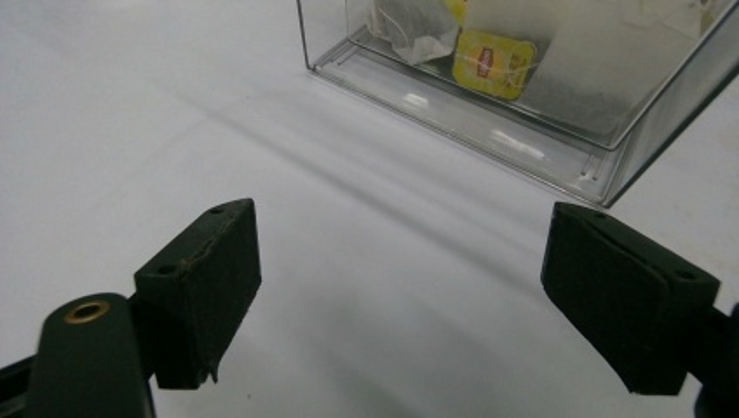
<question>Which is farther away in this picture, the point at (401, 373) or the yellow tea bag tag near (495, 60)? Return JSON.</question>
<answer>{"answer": "yellow tea bag tag near (495, 60)"}</answer>
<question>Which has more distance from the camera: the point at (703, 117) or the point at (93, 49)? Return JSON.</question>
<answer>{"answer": "point at (93, 49)"}</answer>
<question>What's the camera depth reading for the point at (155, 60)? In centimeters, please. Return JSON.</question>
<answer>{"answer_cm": 20.6}</answer>
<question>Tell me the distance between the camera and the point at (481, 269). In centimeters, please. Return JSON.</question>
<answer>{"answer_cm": 13.7}</answer>
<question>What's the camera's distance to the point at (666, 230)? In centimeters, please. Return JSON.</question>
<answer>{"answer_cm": 14.5}</answer>
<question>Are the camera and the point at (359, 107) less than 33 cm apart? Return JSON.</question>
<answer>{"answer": true}</answer>
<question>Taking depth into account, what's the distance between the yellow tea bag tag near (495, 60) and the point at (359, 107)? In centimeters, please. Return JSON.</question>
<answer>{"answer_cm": 6.5}</answer>
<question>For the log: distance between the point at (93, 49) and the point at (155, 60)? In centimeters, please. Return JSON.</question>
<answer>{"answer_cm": 3.9}</answer>
